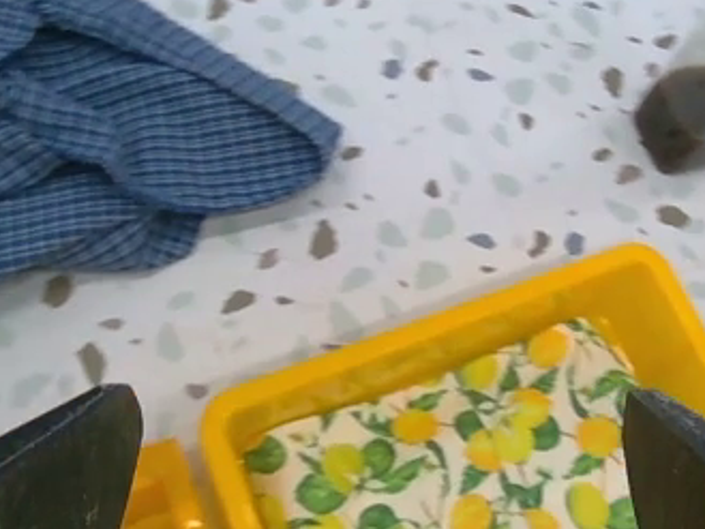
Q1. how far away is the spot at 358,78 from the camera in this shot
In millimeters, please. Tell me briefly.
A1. About 519 mm from the camera.

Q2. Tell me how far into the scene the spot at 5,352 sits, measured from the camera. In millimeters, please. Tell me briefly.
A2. About 427 mm from the camera.

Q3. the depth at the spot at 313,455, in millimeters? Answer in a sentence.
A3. The spot at 313,455 sits about 406 mm away.

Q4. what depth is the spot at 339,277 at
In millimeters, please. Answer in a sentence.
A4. I'd say 463 mm.

